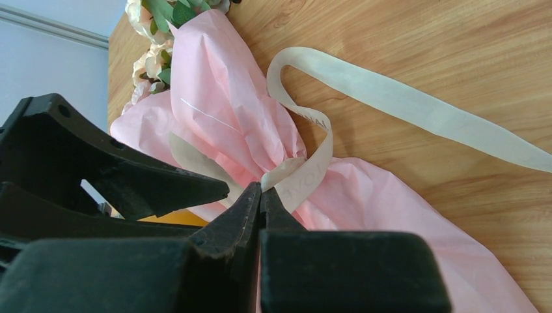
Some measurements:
<question>How far away does the spot at pixel (265, 150) sit from the point where this was shot? (in centimeters)</question>
<answer>24.1cm.</answer>
<question>Please tell me the depth of the spot at pixel (432, 208) as seen from the camera. (in centimeters)</question>
<answer>17.9cm.</answer>
<question>Could you tell me how far apart the spot at pixel (243, 27) and the spot at pixel (432, 208) really are? (in centimeters)</question>
<answer>29.6cm.</answer>
<question>what's the gap in depth from the spot at pixel (296, 224) to the spot at pixel (243, 27)
(in centimeters)</question>
<answer>26.2cm.</answer>
<question>the depth at the spot at pixel (304, 213)? (in centimeters)</question>
<answer>21.0cm.</answer>
<question>From where this photo was taken, how far away is the spot at pixel (29, 17)? (in centimeters)</question>
<answer>74.0cm.</answer>
